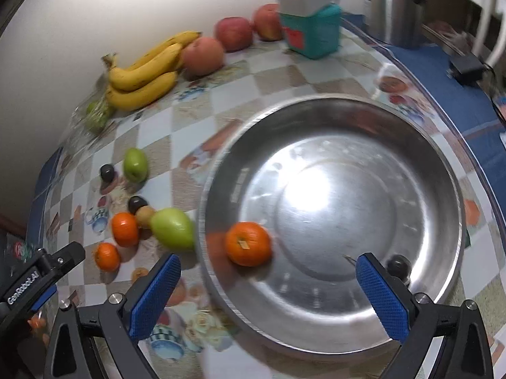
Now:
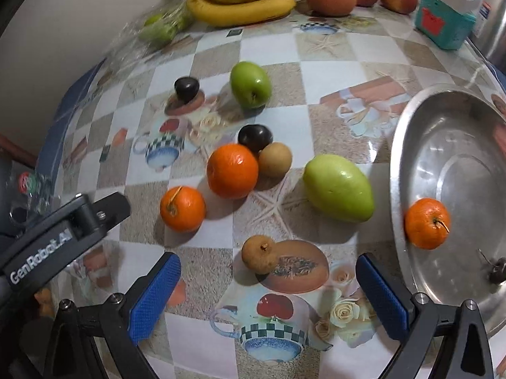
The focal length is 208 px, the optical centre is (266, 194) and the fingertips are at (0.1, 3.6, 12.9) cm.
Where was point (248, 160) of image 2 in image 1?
[129, 221]
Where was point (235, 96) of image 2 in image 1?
[126, 176]
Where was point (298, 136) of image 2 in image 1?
[163, 196]
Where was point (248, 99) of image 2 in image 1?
[132, 178]
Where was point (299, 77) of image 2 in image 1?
[169, 148]
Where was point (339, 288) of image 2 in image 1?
[195, 302]
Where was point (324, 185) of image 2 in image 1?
[157, 230]
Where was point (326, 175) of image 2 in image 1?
[158, 224]
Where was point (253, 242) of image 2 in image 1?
[135, 272]
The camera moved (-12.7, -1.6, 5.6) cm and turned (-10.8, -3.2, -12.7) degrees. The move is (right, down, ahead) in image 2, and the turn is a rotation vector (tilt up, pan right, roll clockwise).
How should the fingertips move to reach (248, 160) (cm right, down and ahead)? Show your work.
In image 1: (129, 221)
Lens distortion: too large to triangulate
Estimated depth ≈ 13.8 cm
Right of the camera = (x − centre x) × depth / focal length = (248 − 266) × 13.8 / 208 = -1.2 cm
Down from the camera = (y − centre y) × depth / focal length = (160 − 194) × 13.8 / 208 = -2.3 cm
From the fingertips = (right, down, depth) − fingertips = (-1.2, -2.3, 13.8) − (0.1, 3.6, 12.9) = (-1.3, -5.9, 0.9) cm
Between the fingers? no
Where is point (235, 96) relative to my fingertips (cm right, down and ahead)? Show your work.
In image 1: (126, 176)
Lens distortion: too large to triangulate
Estimated depth ≈ 16.7 cm
Right of the camera ≈ -2.8 cm
Down from the camera ≈ -8.7 cm
From the fingertips = (right, down, depth) − fingertips = (-2.8, -8.7, 16.7) − (0.1, 3.6, 12.9) = (-2.9, -12.3, 3.8) cm
Between the fingers? no
